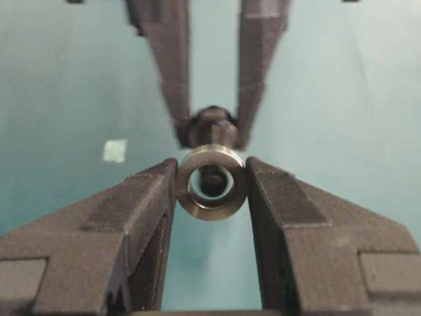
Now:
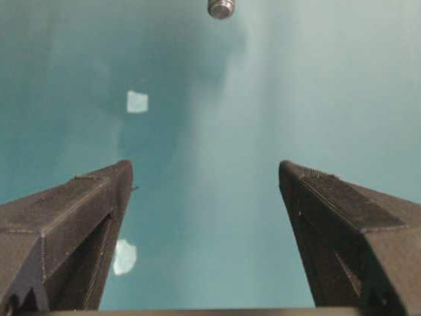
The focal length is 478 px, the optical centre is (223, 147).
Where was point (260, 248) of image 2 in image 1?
out of view
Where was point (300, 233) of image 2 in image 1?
on the gripper
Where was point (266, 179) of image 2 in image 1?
out of view
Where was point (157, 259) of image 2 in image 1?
out of view
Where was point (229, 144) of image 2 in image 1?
out of view
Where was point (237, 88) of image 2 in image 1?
[216, 277]
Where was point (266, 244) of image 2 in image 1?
out of view
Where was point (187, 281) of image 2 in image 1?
out of view
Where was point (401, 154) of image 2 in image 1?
out of view
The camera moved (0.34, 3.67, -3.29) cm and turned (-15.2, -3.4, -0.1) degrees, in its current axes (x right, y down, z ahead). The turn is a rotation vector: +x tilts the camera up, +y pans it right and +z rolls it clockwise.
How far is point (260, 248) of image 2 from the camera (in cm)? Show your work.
Same point in image 1: out of view, so can't triangulate
Depth by eye ≈ 27.1 cm
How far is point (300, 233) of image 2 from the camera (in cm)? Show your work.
Same point in image 1: it moves with the camera, so can't triangulate
Depth by eye ≈ 14.0 cm
